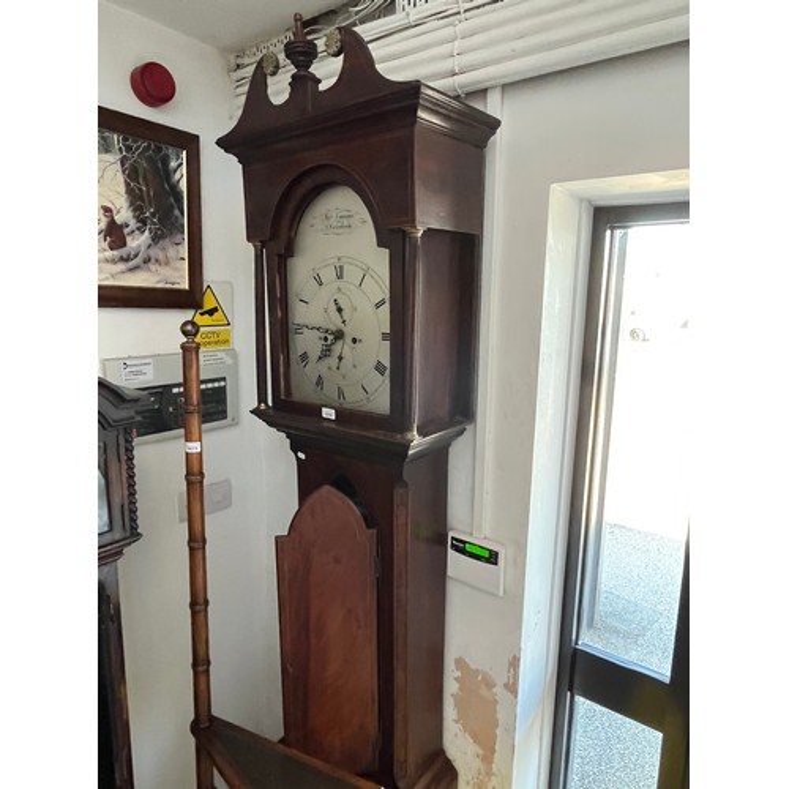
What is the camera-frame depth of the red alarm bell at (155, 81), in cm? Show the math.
Opposite edges: (152, 61), (152, 108)
Physical span across the view ≈ 10.0 cm
Apparent span = 108 - 61 = 47 px
Focal length ≈ 570 px
Distance = focal length * physical span / apparent span = 570 * 10.0 / 47 = 121.3 cm
